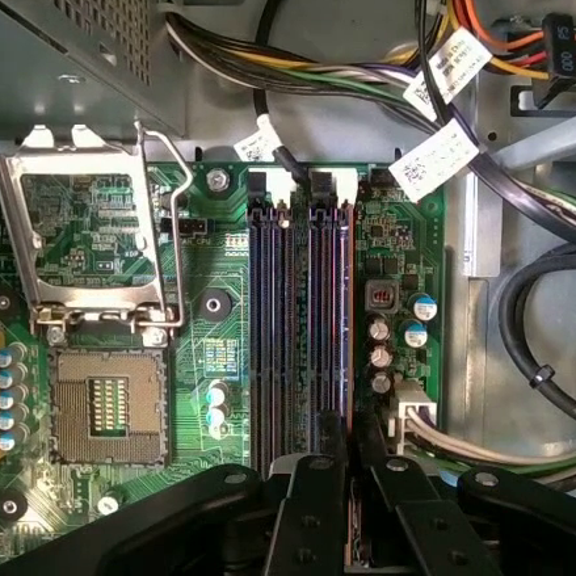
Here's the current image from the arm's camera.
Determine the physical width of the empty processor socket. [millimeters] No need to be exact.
40 mm

